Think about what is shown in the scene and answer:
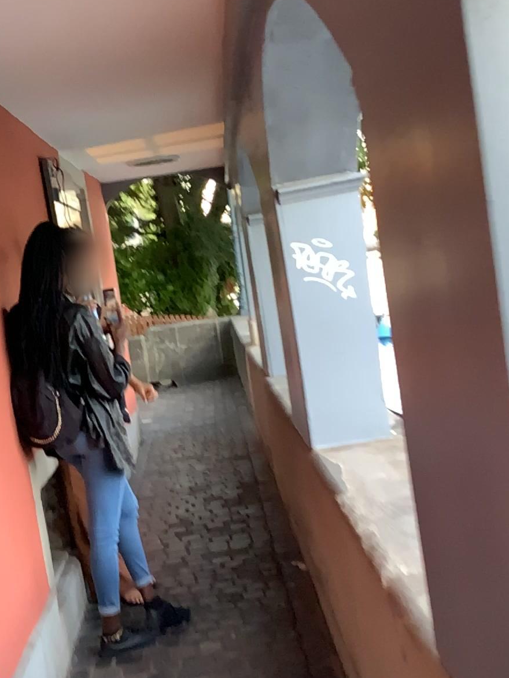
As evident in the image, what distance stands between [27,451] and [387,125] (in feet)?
7.35

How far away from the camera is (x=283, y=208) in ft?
10.4

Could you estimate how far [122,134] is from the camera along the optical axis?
5.00 metres

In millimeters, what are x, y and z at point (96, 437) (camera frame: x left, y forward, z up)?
(567, 3286, -357)

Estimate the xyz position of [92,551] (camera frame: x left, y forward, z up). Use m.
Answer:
(0.60, 3.38, -0.79)

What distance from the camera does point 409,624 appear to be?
73.3 inches

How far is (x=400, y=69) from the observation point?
1157mm

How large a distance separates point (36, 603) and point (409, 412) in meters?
2.16

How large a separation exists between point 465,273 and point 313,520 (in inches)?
99.6

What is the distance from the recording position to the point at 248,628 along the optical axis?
3.58 m

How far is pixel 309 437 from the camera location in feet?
11.3

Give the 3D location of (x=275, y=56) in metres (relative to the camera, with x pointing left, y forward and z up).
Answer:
(-0.06, 2.69, 0.80)

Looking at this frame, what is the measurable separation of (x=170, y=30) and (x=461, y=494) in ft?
7.14

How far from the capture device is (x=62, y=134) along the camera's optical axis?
4681 millimetres

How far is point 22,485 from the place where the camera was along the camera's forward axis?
3153 mm

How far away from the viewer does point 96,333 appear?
134 inches
